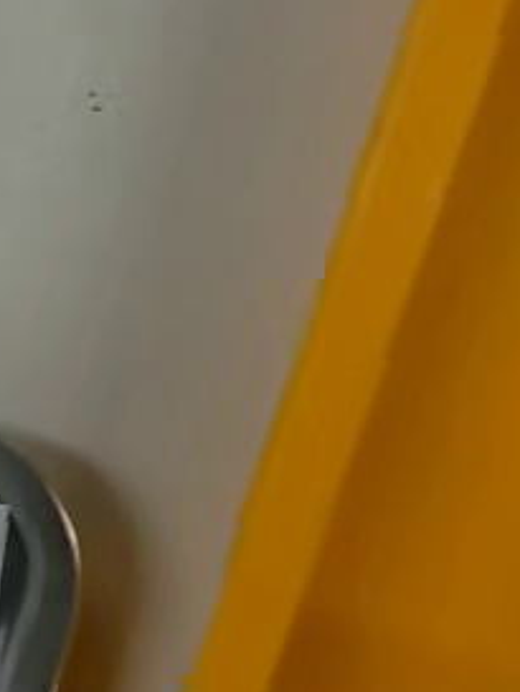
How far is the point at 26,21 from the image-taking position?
0.850ft

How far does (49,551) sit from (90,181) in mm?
94

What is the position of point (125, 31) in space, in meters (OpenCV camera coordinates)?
(-0.033, -0.075, 0.260)

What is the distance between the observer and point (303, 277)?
0.267 m

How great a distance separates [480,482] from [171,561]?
3.44 inches

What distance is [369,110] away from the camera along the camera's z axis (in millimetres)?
264

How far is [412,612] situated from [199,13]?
0.539 ft

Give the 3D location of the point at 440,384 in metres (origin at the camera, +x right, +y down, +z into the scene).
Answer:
(0.048, 0.011, 0.268)

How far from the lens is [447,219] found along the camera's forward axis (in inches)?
10.46

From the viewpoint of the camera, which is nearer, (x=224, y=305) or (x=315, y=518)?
(x=315, y=518)

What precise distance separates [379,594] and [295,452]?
8.9 cm

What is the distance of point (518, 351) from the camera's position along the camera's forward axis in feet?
0.880

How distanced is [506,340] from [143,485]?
0.104m

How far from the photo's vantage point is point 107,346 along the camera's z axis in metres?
0.267

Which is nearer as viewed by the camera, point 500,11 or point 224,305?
point 500,11

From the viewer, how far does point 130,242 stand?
265mm

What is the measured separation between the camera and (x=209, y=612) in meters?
0.273

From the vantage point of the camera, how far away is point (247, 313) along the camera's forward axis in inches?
10.54

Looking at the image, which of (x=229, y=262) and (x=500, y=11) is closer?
(x=500, y=11)

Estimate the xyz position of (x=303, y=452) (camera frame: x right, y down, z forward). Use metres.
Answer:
(0.009, 0.022, 0.201)
